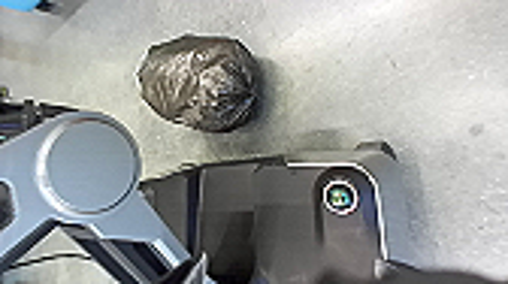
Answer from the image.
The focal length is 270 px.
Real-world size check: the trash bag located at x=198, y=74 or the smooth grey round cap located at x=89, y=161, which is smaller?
smooth grey round cap
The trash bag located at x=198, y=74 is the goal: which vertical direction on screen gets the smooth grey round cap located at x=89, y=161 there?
up
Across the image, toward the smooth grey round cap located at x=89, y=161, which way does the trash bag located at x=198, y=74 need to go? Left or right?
left
